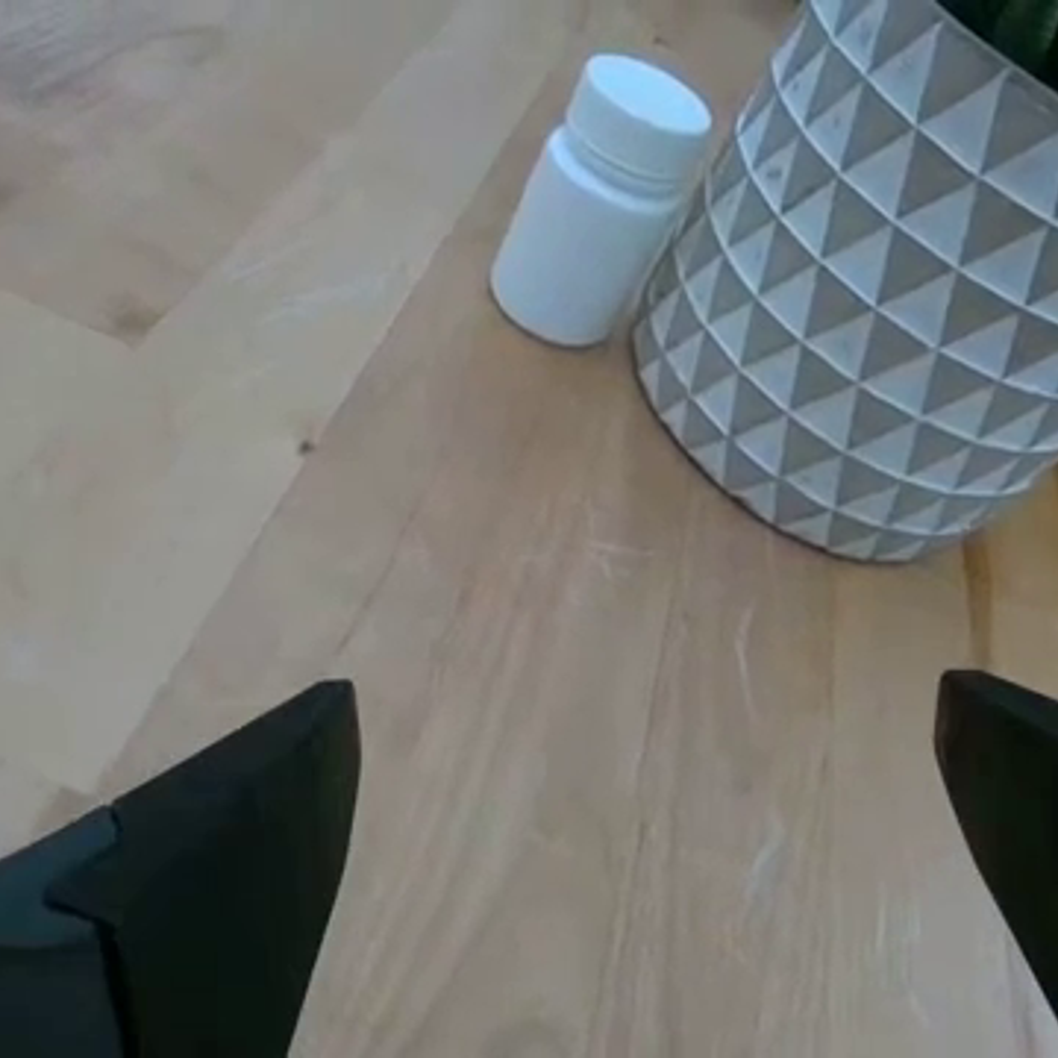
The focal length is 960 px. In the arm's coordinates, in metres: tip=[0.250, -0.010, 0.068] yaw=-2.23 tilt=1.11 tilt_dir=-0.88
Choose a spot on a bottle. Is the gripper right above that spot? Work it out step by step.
Bottle: pixel (601, 201)
Where the gripper would land: (425, 923)
Offset right in the image ≈ 0.016 m
Offset up in the image ≈ 0.169 m
Image right, in the arm's axes = (cos(yaw), sin(yaw)) = (cos(-2.23), sin(-2.23)) = (-0.612, -0.790)
Image up, in the arm's axes = (-sin(yaw), cos(yaw)) = (0.790, -0.612)
Move = offset right × image right + offset up × image up = 0.016 × (-0.612, -0.790) + 0.169 × (0.790, -0.612) = (0.124, -0.116) m
New position = tip + move = (0.250, -0.010) + (0.124, -0.116) = (0.374, -0.126) m
Length of the move = √(0.124² + (-0.116)²) = 0.170 m
Lined up (within 0.02 m)? 0.170 ≥ 0.02, so no
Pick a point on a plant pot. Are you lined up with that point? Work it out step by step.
Plant pot: pixel (947, 263)
Where the gripper would land: (425, 923)
Offset right in the image ≈ 0.077 m
Offset up in the image ≈ 0.122 m
Image right, in the arm's axes = (cos(yaw), sin(yaw)) = (cos(-2.23), sin(-2.23)) = (-0.612, -0.790)
Image up, in the arm's axes = (-sin(yaw), cos(yaw)) = (0.790, -0.612)
Move = offset right × image right + offset up × image up = 0.077 × (-0.612, -0.790) + 0.122 × (0.790, -0.612) = (0.049, -0.135) m
New position = tip + move = (0.250, -0.010) + (0.049, -0.135) = (0.299, -0.145) m
Length of the move = √(0.049² + (-0.135)²) = 0.144 m
Lined up (within 0.02 m)? 0.144 ≥ 0.02, so no
